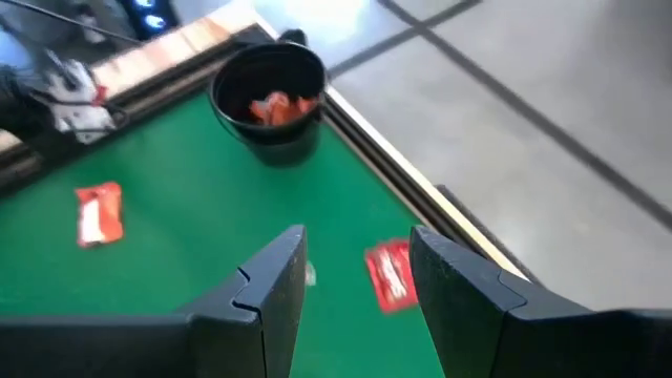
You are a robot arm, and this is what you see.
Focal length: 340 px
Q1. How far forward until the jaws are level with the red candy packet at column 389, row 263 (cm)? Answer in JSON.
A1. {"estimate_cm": 26.2}

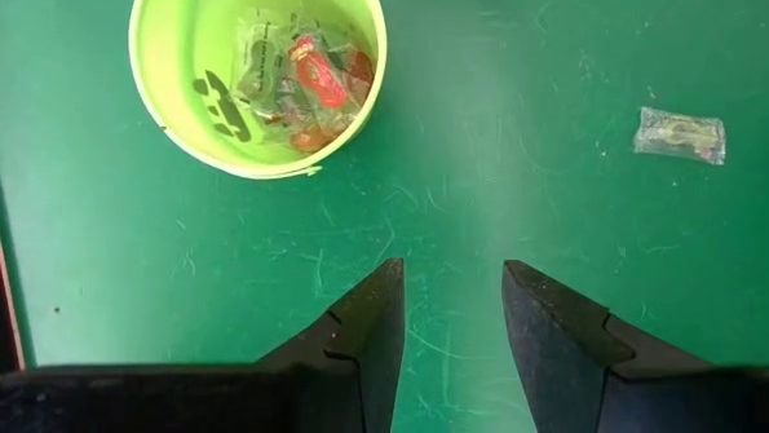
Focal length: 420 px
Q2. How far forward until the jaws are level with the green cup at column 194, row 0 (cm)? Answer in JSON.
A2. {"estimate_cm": 19.7}

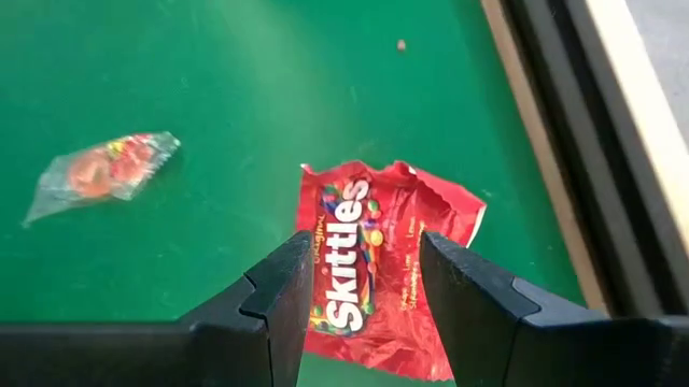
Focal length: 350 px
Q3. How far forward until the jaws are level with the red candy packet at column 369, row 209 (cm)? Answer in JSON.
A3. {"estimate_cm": 2.6}

